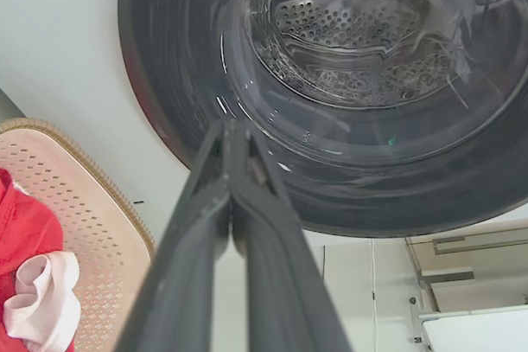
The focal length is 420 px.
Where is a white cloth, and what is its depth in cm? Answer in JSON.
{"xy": [43, 305], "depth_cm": 44.3}
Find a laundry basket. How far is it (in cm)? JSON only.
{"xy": [24, 145], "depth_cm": 43.8}
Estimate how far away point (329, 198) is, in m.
0.518
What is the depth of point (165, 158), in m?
0.541
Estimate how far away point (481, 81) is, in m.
0.420
